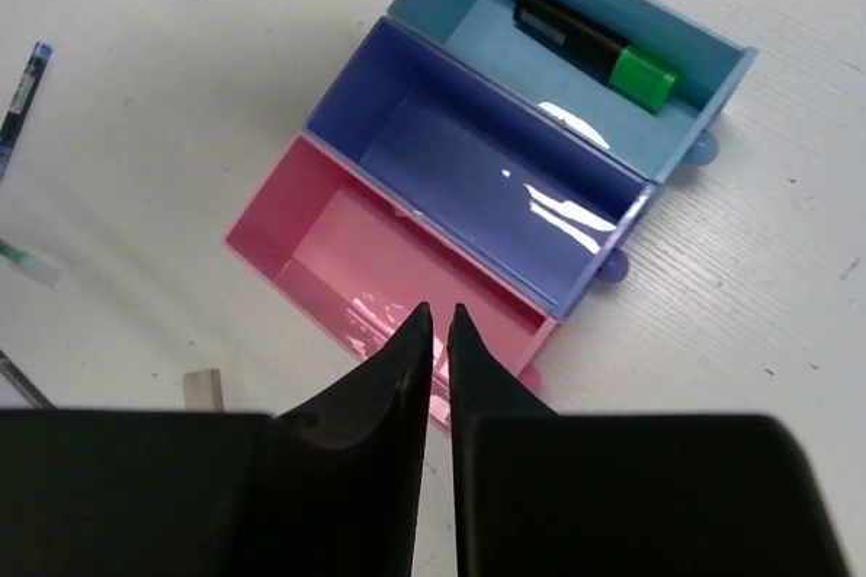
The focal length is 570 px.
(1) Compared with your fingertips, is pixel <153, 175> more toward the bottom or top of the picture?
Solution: top
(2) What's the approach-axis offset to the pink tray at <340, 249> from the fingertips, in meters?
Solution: 0.147 m
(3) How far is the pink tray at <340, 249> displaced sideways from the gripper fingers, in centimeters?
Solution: left 7.3 cm
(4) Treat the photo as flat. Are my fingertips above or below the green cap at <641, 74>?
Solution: below
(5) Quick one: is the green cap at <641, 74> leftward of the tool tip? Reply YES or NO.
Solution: NO
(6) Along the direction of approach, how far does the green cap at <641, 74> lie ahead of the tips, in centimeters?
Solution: 19.1 cm
